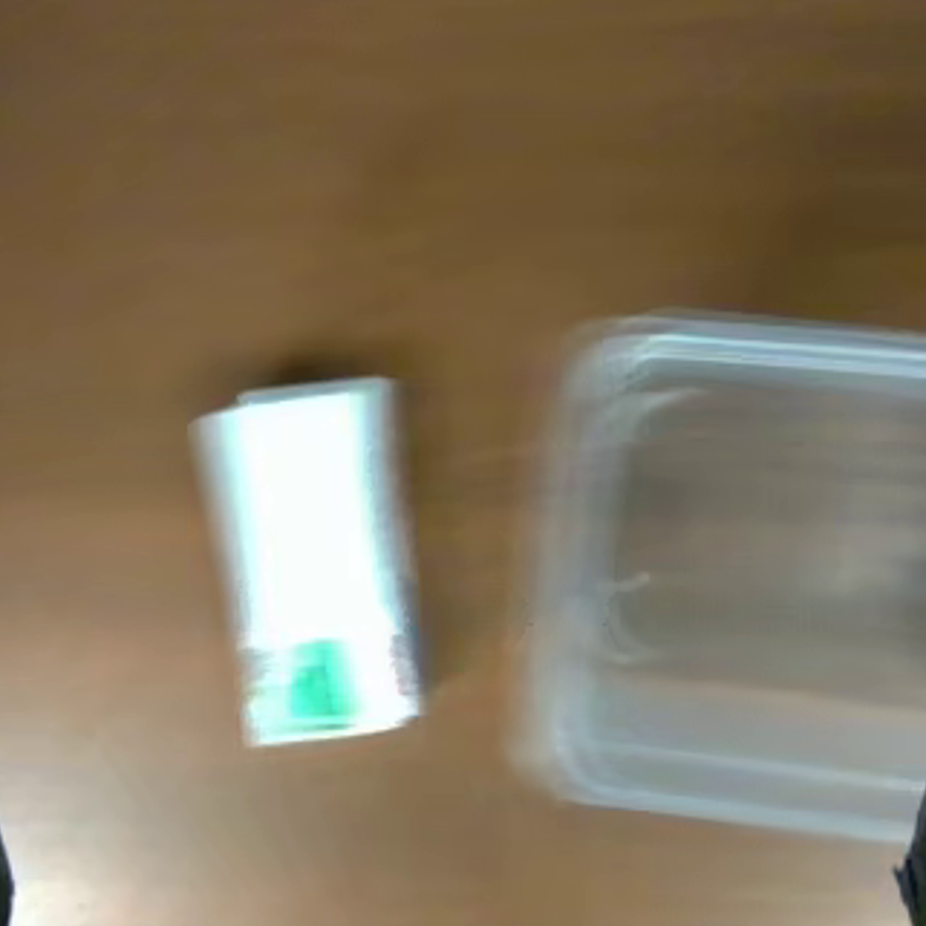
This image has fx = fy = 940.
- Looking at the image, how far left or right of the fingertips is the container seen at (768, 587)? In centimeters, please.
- Right: 11.1 centimeters.
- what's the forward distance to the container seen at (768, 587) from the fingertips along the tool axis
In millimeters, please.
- 228 millimeters.
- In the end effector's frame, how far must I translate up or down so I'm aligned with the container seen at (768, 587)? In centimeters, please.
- Down: 10.9 centimeters.
